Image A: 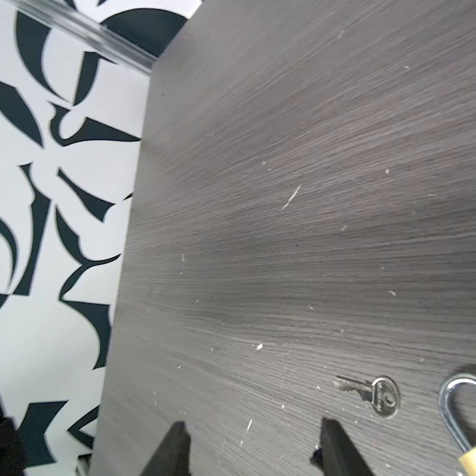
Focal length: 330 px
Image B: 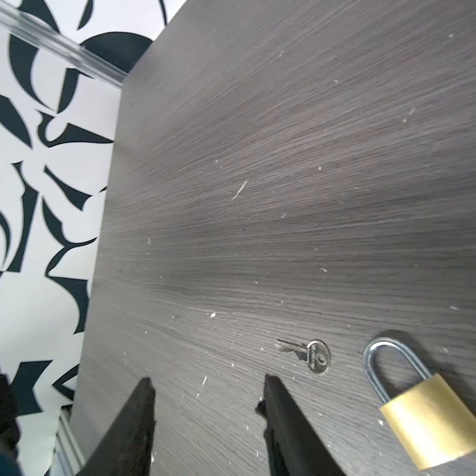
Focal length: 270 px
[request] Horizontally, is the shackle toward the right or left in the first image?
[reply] right
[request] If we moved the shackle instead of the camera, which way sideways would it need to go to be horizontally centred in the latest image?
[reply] left
